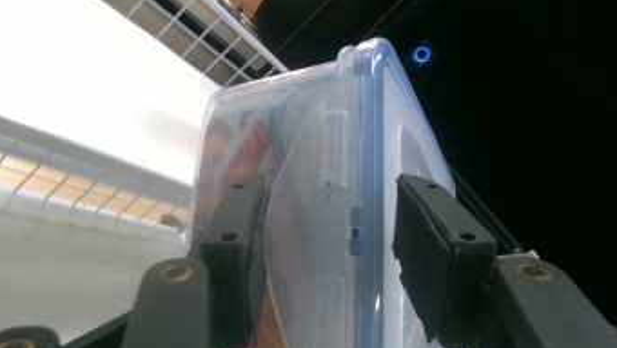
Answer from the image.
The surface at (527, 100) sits 124.1 cm from the camera.
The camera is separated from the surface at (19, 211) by 31.4 cm.
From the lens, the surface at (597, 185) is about 112.2 cm away.
